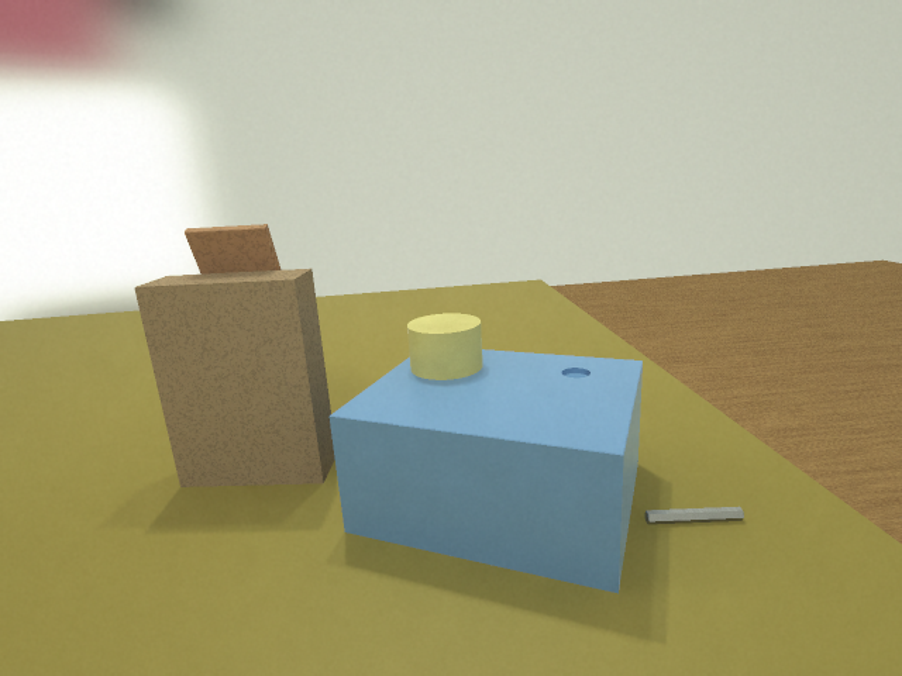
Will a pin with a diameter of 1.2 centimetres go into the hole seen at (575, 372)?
Yes
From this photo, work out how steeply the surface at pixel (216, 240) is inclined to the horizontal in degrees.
69
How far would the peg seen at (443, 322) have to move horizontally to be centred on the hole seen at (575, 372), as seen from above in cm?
8.3
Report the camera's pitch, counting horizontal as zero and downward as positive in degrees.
17
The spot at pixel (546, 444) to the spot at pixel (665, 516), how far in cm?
10.7
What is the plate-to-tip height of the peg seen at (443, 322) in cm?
3.0
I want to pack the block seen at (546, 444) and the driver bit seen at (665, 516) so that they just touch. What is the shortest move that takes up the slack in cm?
0.8
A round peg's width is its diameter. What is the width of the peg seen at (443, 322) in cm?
4.7
